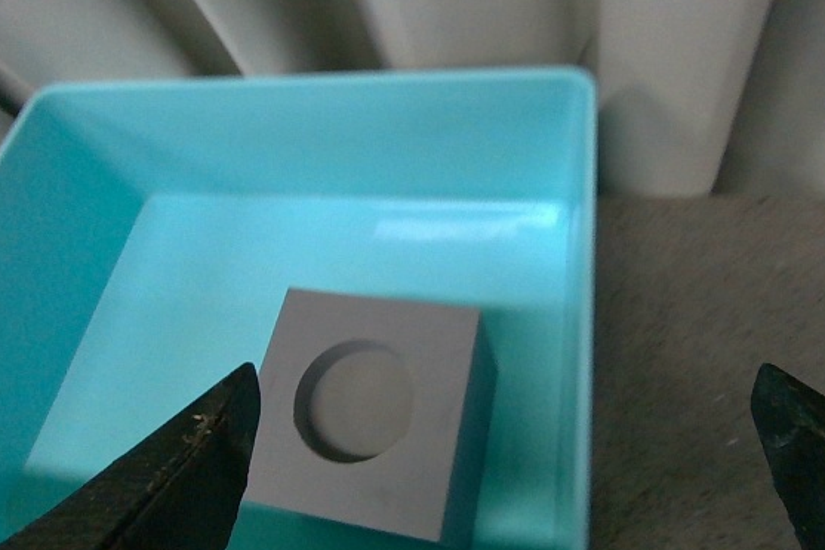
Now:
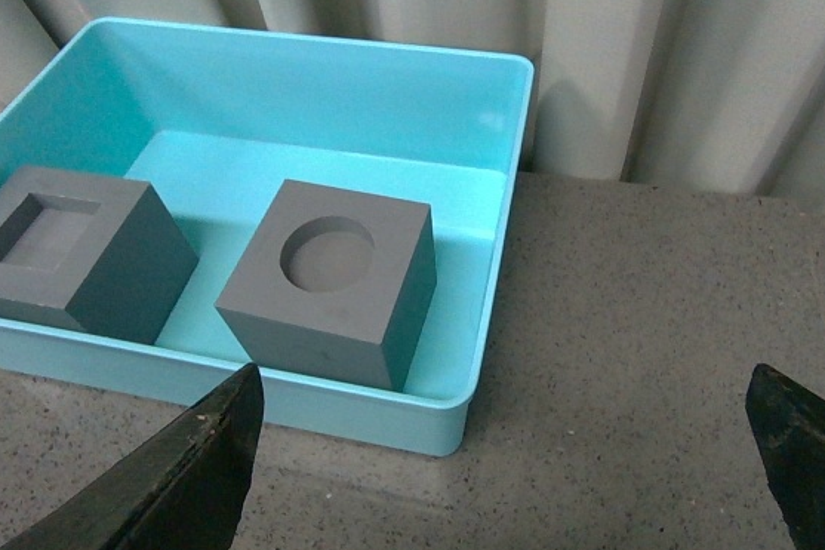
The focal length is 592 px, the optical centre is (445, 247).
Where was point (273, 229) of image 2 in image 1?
[281, 366]
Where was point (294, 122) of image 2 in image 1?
[298, 173]
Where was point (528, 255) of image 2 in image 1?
[608, 317]
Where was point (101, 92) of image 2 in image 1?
[67, 175]
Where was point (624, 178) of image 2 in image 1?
[716, 189]
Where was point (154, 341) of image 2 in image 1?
hidden
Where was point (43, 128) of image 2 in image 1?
[2, 240]
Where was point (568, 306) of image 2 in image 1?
[669, 386]
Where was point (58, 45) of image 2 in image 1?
[16, 115]
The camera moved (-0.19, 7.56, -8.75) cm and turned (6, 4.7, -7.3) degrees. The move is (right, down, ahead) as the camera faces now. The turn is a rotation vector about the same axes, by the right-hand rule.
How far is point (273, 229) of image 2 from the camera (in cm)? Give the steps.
Same point in image 1: (281, 366)
Lens distortion: small
With the camera's turn undone = (281, 366) rotated by (-6, -4.7, 7.3) degrees = (204, 410)
Parallax in y = 410 - 229 = 181 px
Pixels from centre = 410 - 247 = 163 px
Depth = (focal length * move down - pixels from centre * move ahead) / parallax = (592 * 7.56 - 163 * (-8.75)) / 181 = (4475.52 - (-1426.25)) / 181 = 5901.77 / 181 = 32.6 cm
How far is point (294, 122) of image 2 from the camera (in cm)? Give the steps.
Same point in image 1: (298, 173)
Lens distortion: small
With the camera's turn undone = (298, 173) rotated by (-6, -4.7, 7.3) degrees = (254, 213)
Parallax in y = 213 - 122 = 91 px
Pixels from centre = 213 - 247 = -34 px
Depth = (focal length * move down - pixels from centre * move ahead) / parallax = (592 * 7.56 - (-34) * (-8.75)) / 91 = (4475.52 - 297.5) / 91 = 4178.02 / 91 = 45.9 cm
